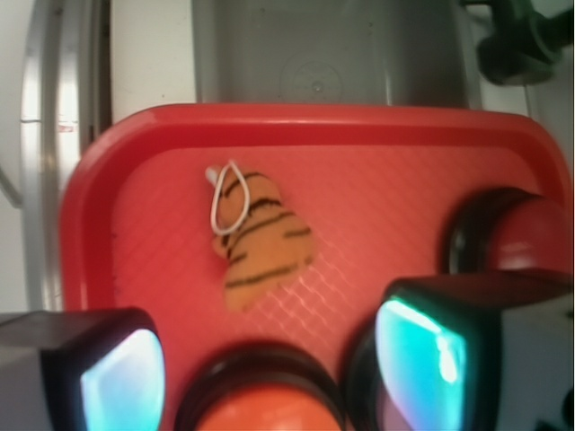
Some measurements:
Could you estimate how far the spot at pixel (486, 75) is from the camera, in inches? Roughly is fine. 7 inches
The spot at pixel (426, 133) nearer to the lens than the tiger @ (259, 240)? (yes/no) No
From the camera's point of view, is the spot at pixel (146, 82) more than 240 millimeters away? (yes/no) No
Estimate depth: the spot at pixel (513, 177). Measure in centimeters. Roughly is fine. 18 centimeters
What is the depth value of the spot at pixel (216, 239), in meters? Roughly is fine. 0.13 meters
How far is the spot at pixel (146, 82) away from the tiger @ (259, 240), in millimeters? 104 millimeters
